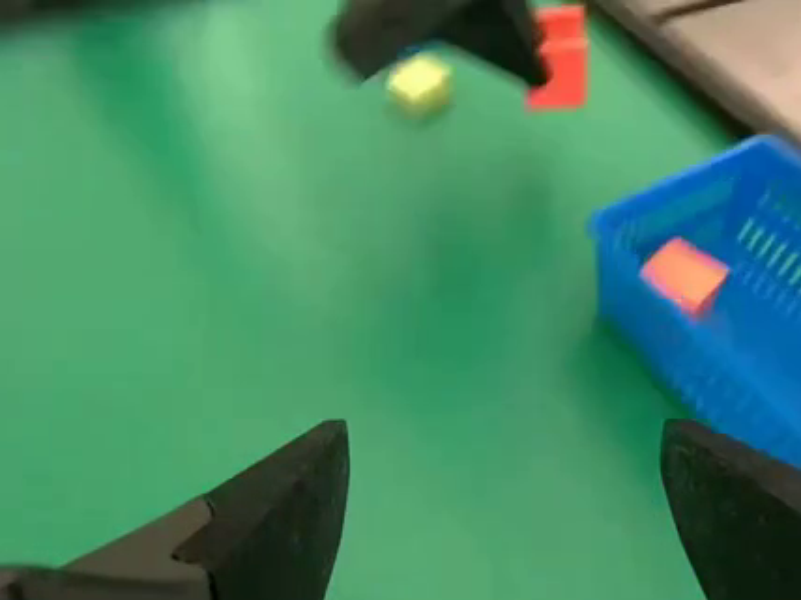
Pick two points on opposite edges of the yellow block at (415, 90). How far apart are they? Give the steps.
Real size ~ 4.4 cm
Endpoints: (399, 108), (445, 61)
Size in pixels = sqrt((445 - 399)**2 + (108 - 61)**2) = 66 px
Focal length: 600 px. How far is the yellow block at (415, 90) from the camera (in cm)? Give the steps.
Distance = focal length * real size / size in pixels = 600 * 4.4 / 66 = 40.0 cm
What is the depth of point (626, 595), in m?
0.228
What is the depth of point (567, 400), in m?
0.275
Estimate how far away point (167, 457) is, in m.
0.263
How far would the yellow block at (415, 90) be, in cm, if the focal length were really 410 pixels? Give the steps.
Distance = focal length * real size / size in pixels = 410 * 4.4 / 66 = 27.3 cm
